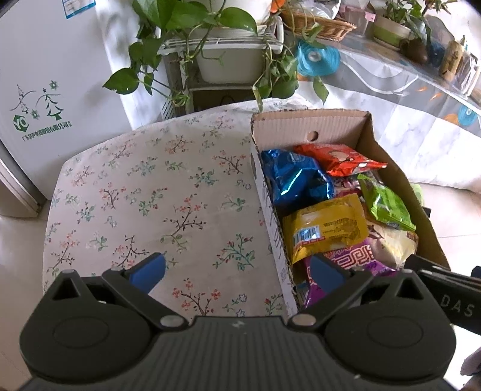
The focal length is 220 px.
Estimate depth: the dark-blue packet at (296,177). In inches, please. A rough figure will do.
Somewhere near 8in.

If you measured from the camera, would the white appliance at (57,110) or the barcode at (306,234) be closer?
The barcode, by the look of it.

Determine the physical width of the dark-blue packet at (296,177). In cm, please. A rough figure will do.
Looks like 5cm.

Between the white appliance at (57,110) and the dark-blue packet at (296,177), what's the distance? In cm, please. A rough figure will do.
They're about 49cm apart.

